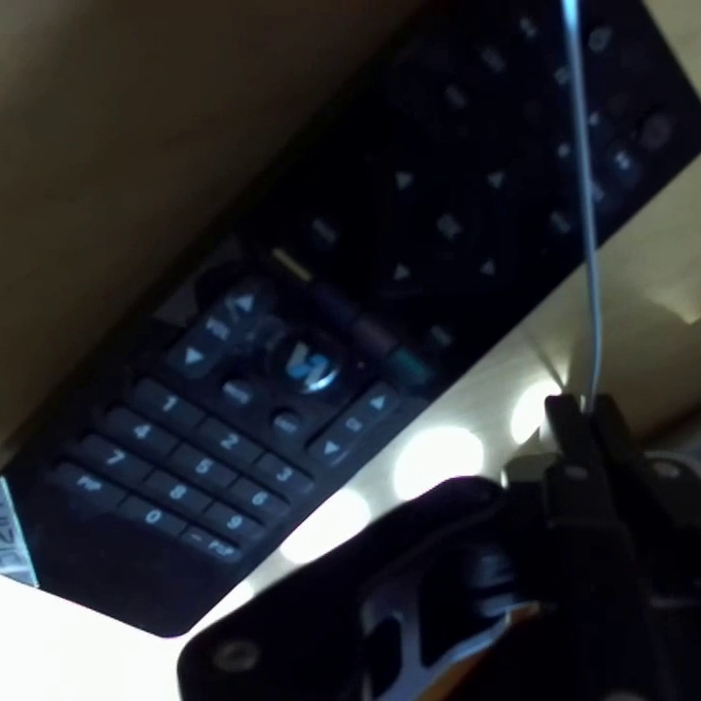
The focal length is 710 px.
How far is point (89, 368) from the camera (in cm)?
13.6
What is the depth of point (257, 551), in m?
0.16
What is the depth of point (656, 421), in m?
0.21
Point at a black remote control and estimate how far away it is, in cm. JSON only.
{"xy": [399, 241], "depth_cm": 12.9}
